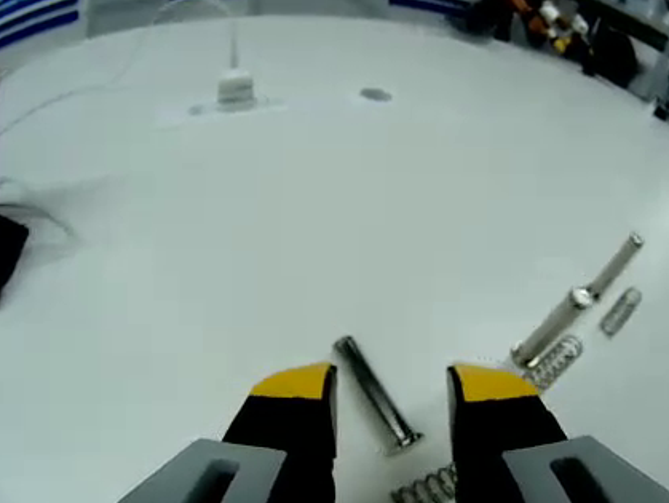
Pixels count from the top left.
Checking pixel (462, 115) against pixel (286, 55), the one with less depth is pixel (462, 115).
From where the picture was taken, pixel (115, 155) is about 24.4 centimeters away.
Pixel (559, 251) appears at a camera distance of 21.8 centimeters.
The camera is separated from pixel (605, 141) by 41.7 centimeters.
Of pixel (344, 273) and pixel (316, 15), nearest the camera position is pixel (344, 273).
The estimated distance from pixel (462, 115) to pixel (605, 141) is 30.8 centimeters.
